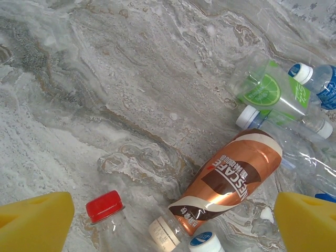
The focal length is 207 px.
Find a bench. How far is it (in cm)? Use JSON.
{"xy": [131, 78], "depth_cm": 26.7}
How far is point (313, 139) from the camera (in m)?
0.27
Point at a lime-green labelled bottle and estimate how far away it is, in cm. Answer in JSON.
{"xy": [270, 91], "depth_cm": 26.4}
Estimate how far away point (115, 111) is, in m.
0.25
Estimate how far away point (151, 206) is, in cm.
22.8
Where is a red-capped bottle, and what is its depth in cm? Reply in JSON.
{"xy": [105, 206], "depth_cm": 17.4}
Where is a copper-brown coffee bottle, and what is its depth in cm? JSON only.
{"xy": [231, 181], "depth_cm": 20.5}
